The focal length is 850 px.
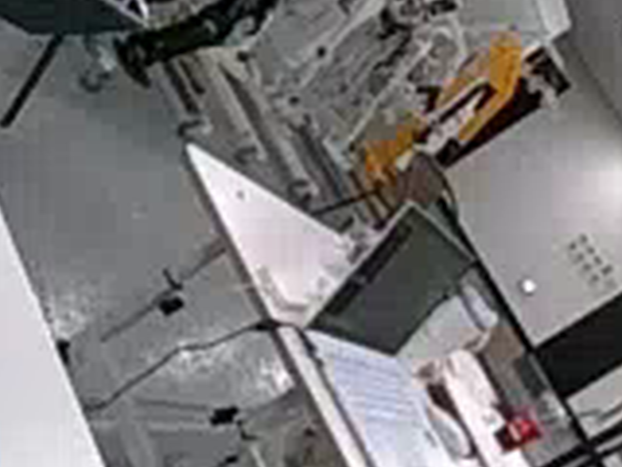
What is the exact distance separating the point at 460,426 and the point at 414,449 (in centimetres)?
40.1

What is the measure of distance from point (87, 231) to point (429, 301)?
1.412 meters

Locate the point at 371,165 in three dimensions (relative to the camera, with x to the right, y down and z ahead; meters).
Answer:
(0.487, -0.527, 6.617)

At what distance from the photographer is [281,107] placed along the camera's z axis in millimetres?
5348

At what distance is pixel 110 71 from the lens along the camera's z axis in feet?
10.328

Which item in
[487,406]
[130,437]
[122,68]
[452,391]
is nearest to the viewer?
[130,437]

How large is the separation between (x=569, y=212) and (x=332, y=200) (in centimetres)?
394.5

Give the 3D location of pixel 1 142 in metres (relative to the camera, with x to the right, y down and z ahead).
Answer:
(-0.817, -0.244, 2.458)

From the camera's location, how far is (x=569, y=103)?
27.335 feet

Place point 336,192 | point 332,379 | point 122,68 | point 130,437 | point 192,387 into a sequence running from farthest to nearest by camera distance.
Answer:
point 336,192 > point 122,68 > point 192,387 > point 130,437 > point 332,379

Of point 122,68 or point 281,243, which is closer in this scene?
point 281,243

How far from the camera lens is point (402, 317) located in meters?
1.384

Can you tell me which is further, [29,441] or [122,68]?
[122,68]

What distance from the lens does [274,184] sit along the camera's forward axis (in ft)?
14.679

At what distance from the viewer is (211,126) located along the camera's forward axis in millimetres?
4036

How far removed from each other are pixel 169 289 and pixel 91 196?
57.27 inches

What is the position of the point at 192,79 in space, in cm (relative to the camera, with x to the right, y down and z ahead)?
(-53.8, -72.4, 416.8)

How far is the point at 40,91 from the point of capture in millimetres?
2830

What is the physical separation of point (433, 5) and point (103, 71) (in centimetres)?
195.9

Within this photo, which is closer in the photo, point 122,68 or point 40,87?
point 40,87

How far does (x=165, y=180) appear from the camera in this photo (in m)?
3.261

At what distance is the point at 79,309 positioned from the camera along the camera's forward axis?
228.5cm

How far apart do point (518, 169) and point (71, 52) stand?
236.66 inches
